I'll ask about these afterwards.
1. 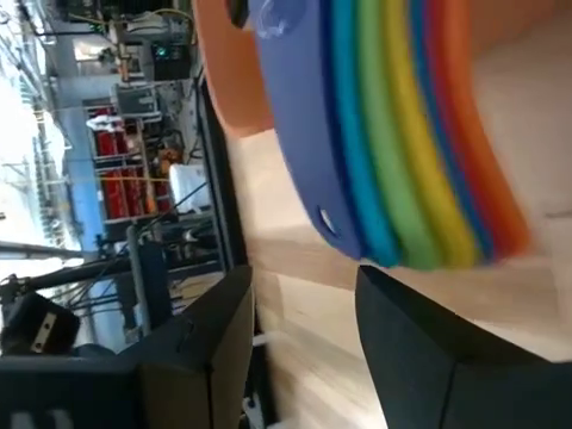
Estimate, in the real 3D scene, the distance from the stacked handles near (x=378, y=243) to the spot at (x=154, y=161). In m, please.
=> Approximately 4.69 m
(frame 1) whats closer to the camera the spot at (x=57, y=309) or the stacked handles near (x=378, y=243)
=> The stacked handles near (x=378, y=243)
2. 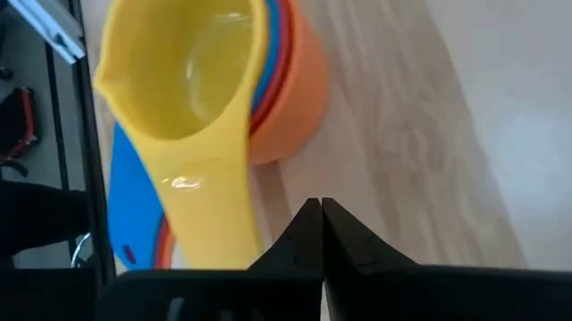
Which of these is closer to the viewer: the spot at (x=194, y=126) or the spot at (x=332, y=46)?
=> The spot at (x=194, y=126)
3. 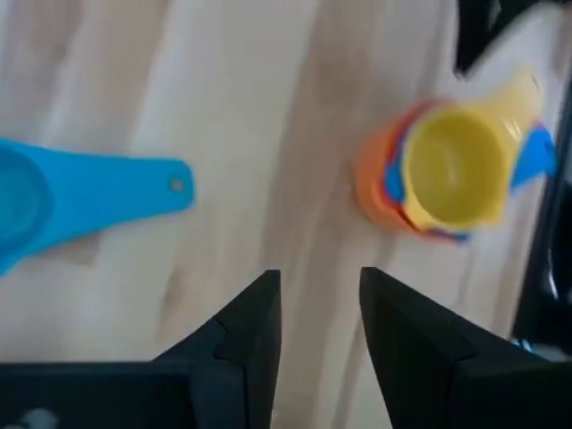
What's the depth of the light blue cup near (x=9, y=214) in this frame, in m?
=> Approximately 0.20 m
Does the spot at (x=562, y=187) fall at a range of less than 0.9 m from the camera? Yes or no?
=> Yes
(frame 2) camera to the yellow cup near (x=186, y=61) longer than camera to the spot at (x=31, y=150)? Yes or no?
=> No
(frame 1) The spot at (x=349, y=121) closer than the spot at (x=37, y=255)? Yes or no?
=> Yes
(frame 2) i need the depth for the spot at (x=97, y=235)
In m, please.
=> Approximately 0.20 m
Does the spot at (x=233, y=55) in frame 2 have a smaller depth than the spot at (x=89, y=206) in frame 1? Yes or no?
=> Yes
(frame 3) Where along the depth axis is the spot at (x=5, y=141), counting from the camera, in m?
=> Approximately 0.18 m
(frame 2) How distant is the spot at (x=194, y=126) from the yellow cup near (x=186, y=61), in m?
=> Approximately 0.03 m
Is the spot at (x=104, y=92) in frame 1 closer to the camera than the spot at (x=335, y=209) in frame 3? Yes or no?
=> No
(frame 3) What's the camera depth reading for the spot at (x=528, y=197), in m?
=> Approximately 0.34 m
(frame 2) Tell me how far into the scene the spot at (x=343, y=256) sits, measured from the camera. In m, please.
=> Approximately 0.07 m
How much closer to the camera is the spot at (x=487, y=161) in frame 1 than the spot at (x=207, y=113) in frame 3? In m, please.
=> 0.17 m
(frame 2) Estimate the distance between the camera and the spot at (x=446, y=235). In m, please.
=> Approximately 0.11 m
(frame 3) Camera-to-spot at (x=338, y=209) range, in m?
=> Approximately 0.28 m
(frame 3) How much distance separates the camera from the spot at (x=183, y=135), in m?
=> Approximately 0.24 m
